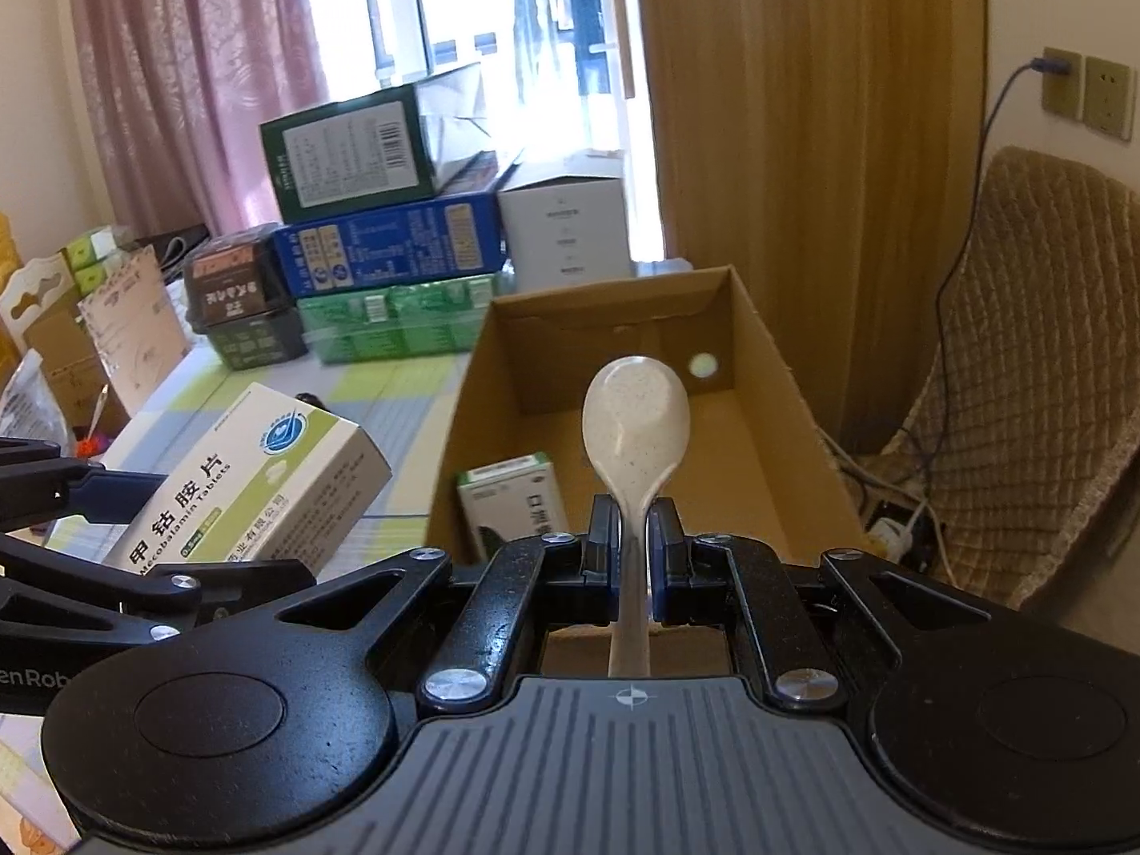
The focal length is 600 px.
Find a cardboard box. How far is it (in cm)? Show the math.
Location: (563, 210)
Endpoints: (505, 228), (625, 211)
Apparent span = √((625 − 505)² + (228 − 211)²) = 121 px
Physical span ≈ 13.0 cm
Depth = focal length × physical span / apparent span = 600 × 13.0 / 121 = 64.5 cm
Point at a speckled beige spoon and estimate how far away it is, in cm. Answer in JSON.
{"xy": [634, 405], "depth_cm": 16.4}
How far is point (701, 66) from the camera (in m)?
0.693
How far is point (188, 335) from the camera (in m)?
1.395
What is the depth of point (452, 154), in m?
0.628
